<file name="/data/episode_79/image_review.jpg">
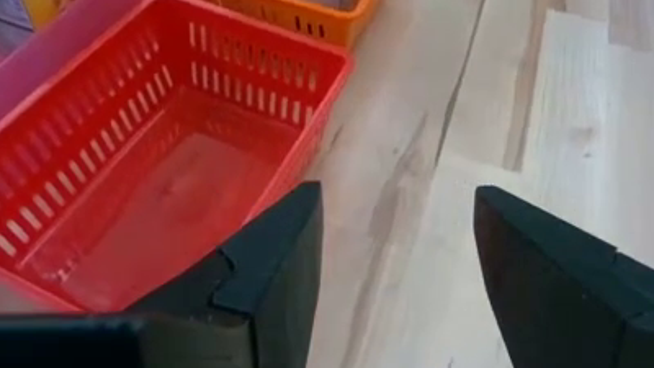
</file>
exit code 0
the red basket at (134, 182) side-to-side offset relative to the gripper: left: 12 cm
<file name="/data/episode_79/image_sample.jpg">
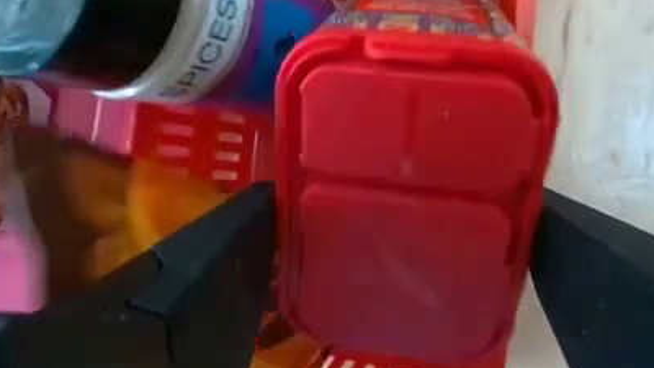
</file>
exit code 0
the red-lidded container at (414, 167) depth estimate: 9 cm
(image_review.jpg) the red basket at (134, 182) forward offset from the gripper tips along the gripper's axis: 14 cm
